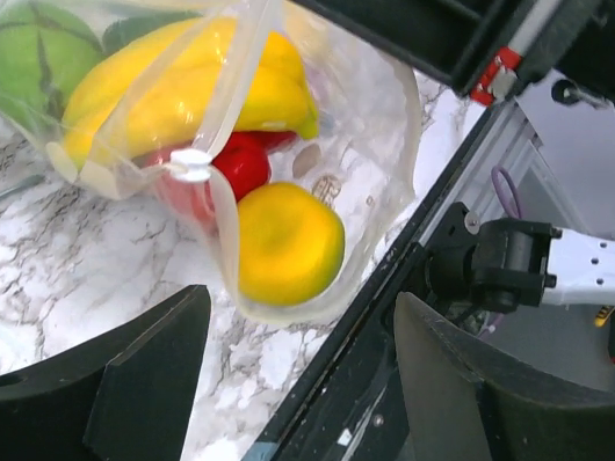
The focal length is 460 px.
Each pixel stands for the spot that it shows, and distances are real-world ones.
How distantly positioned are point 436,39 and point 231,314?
30.3cm

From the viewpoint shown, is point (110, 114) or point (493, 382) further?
point (110, 114)

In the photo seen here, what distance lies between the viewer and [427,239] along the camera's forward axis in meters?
0.543

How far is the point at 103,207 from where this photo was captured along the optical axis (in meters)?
0.365

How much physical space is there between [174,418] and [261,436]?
0.326 metres

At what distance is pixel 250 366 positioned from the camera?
1.342 ft

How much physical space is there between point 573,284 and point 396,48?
32.1 cm

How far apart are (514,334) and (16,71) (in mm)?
608

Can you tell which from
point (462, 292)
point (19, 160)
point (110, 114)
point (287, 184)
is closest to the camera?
point (110, 114)

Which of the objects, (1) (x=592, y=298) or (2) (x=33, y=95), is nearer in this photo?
(2) (x=33, y=95)

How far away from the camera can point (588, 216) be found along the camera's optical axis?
2.380ft

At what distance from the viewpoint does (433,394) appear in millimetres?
97

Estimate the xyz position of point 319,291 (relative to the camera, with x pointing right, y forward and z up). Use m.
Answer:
(0.007, 0.267, -0.036)

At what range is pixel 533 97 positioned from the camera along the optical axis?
0.651 meters

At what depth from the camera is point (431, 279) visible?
0.519m

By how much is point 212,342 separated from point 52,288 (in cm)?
13.3

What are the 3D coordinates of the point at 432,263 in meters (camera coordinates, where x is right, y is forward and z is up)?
(0.144, 0.522, -0.039)

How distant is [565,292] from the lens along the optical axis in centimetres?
39.5

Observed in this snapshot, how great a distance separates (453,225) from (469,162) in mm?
98

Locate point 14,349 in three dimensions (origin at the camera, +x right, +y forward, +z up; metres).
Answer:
(-0.208, 0.321, -0.084)

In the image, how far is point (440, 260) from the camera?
1.676ft

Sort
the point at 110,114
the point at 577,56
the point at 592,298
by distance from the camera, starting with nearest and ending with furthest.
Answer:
the point at 577,56 < the point at 110,114 < the point at 592,298

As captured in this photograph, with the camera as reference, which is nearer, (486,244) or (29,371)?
(29,371)
